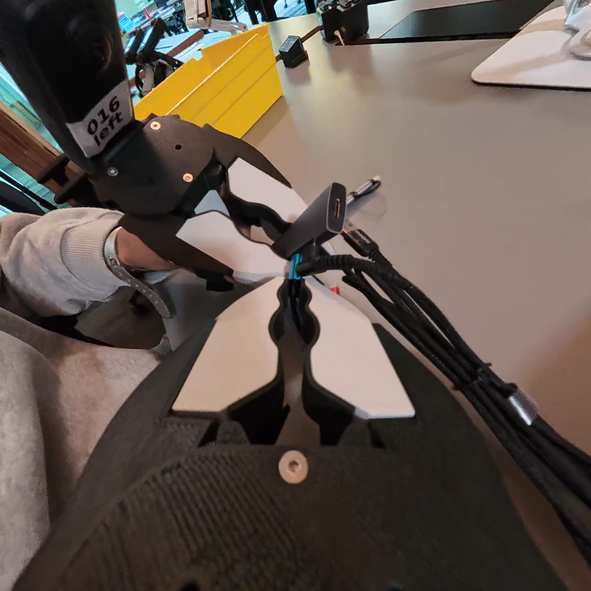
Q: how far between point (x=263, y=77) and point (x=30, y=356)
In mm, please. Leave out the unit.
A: 554
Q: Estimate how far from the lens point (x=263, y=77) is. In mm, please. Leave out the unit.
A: 466
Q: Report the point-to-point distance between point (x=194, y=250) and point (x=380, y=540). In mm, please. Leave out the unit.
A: 144
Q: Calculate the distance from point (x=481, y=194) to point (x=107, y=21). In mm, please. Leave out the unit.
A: 273
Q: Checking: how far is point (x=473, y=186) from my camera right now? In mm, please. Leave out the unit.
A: 232
